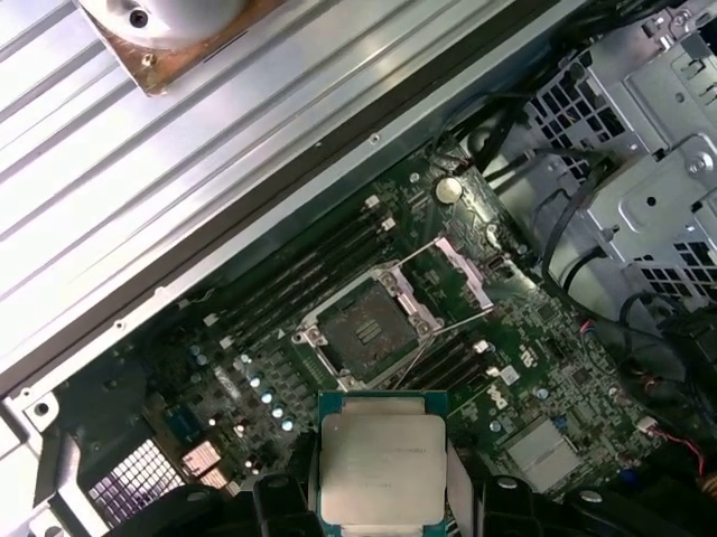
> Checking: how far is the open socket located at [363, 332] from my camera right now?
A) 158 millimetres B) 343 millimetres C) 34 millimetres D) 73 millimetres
B) 343 millimetres
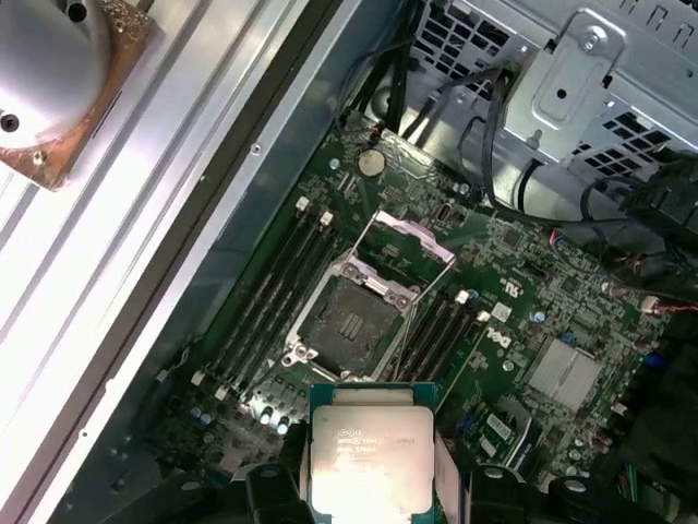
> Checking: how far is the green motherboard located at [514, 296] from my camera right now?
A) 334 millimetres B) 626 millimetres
A) 334 millimetres
